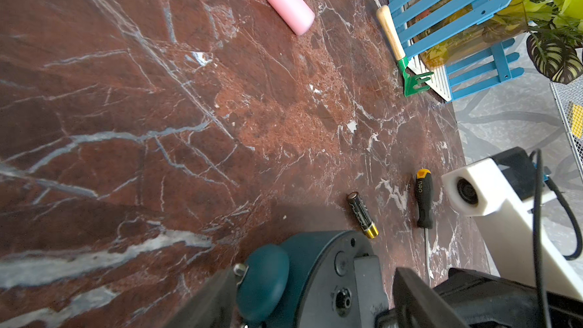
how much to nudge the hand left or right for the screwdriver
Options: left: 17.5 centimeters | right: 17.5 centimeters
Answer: right: 17.5 centimeters
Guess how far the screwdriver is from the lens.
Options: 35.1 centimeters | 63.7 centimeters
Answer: 35.1 centimeters
